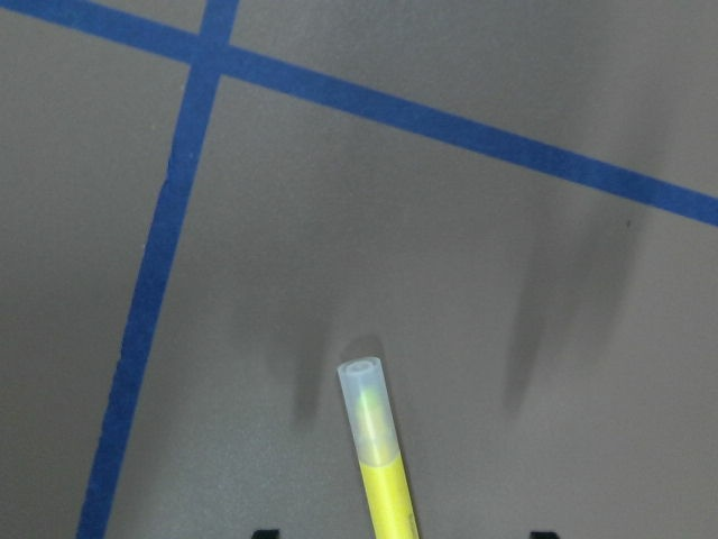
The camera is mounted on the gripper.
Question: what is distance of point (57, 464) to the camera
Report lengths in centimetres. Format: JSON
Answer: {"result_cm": 19.1}

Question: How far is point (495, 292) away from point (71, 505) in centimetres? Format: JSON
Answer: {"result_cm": 17.9}

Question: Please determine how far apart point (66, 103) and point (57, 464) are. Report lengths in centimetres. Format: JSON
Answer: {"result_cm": 13.0}

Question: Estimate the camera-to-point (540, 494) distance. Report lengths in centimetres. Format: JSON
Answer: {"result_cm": 20.9}

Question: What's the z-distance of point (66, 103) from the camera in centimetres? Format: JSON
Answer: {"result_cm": 17.5}

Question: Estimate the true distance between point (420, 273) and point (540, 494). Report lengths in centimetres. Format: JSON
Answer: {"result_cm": 10.4}

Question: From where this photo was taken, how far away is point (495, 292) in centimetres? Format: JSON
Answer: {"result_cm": 19.6}

